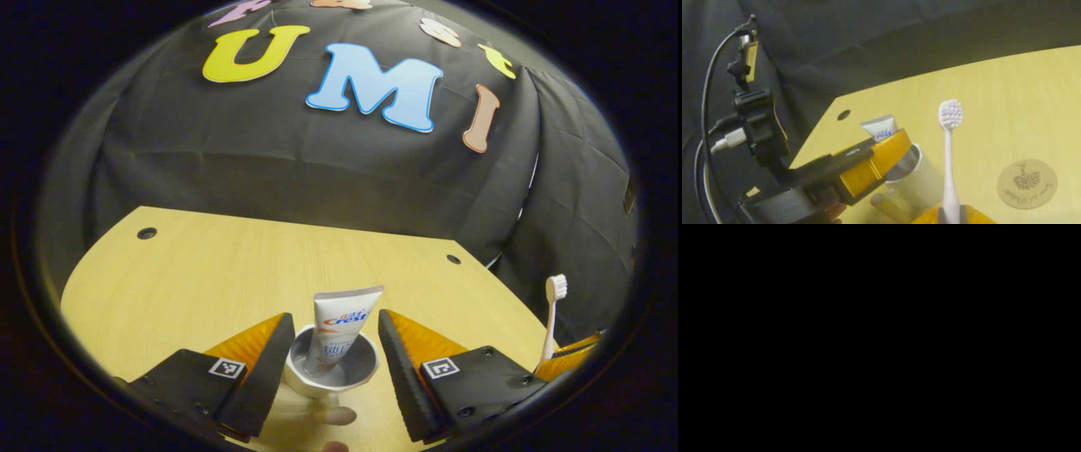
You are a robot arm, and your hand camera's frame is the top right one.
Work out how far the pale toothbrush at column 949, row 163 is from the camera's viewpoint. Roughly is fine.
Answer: 6 in.
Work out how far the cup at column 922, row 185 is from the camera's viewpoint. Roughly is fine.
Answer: 11 in.
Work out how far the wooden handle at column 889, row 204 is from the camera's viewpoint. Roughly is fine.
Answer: 11 in.
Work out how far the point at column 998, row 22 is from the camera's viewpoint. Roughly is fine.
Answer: 20 in.
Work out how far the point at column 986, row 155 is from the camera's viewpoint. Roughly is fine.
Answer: 13 in.
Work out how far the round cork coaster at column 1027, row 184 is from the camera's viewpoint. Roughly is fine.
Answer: 10 in.
